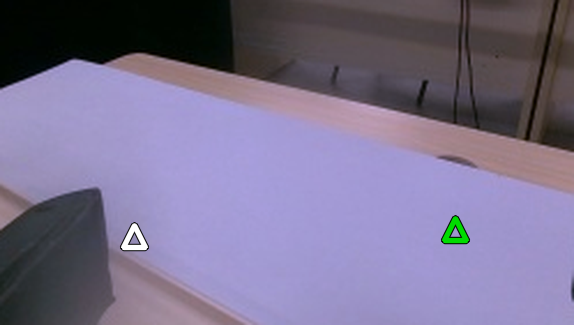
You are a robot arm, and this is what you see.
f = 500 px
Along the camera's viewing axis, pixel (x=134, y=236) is 14.7 inches out.
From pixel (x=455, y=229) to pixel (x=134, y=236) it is 9.3 inches.
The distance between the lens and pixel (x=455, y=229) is 14.1 inches.
